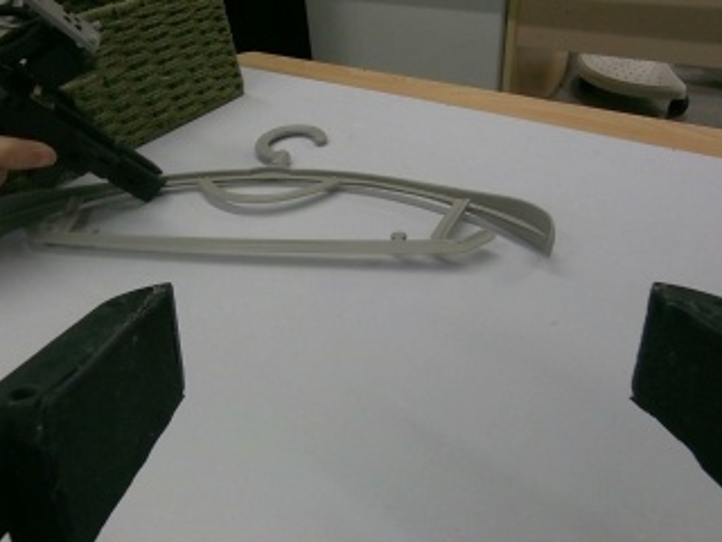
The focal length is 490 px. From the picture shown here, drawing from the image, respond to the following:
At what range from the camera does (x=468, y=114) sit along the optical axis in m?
0.463

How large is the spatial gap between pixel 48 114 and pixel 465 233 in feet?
0.934

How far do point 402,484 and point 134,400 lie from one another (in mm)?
157

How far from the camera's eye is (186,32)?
1.557 ft

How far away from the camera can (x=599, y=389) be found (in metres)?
0.229

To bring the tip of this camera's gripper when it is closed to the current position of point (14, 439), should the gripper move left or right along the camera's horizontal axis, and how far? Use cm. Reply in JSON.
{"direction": "left", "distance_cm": 4.9}

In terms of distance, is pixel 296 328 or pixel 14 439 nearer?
pixel 14 439

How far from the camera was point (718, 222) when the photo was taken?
0.310 metres

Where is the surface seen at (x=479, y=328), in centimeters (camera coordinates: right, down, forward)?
(6.4, 3.1, 26.5)

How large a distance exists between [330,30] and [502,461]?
1.715 metres

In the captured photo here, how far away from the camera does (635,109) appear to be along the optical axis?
1.682 meters

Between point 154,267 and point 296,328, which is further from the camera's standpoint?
point 154,267

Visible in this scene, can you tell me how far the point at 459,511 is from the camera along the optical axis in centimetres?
19.5

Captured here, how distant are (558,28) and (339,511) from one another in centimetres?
146.8

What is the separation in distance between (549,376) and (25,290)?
0.331m

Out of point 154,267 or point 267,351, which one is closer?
point 267,351

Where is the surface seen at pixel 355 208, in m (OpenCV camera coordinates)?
(-0.004, -0.046, 0.361)

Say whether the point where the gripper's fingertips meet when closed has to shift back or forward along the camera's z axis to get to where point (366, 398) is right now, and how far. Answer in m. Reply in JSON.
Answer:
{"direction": "forward", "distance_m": 0.126}

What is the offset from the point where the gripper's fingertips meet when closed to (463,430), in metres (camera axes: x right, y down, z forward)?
(0.037, 0.065, 0.108)

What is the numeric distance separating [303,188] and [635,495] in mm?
286

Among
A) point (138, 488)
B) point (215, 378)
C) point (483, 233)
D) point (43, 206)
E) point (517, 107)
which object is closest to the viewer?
point (138, 488)

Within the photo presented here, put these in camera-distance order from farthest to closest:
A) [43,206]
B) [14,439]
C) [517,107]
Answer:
[517,107], [43,206], [14,439]

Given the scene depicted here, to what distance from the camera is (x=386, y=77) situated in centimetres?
59.0

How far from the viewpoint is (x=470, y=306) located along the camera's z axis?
278 mm

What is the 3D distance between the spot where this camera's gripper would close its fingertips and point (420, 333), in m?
0.158

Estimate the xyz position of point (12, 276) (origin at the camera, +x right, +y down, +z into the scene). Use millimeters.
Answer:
(-243, 4, 340)

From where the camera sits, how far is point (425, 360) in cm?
25.2
